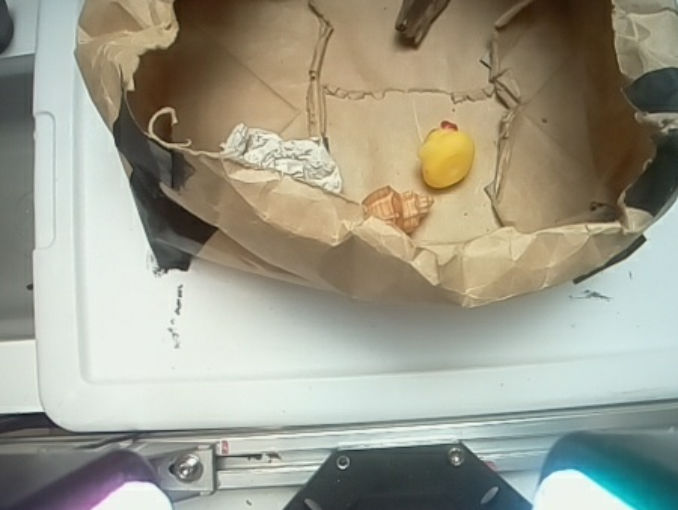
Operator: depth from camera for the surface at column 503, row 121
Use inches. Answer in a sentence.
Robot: From the lens, the surface at column 503, row 121 is about 11.5 in away.
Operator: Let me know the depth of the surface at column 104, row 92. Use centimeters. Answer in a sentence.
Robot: Along the camera's viewing axis, the surface at column 104, row 92 is 18.4 cm out.
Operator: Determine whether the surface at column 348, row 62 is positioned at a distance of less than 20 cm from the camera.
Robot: no
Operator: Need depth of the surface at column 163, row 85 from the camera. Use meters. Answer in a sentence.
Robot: The surface at column 163, row 85 has a depth from the camera of 0.302 m.
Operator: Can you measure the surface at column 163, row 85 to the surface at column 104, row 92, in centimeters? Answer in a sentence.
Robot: distance from the surface at column 163, row 85 to the surface at column 104, row 92 is roughly 12.6 cm
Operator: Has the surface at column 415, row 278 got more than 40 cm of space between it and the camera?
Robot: no
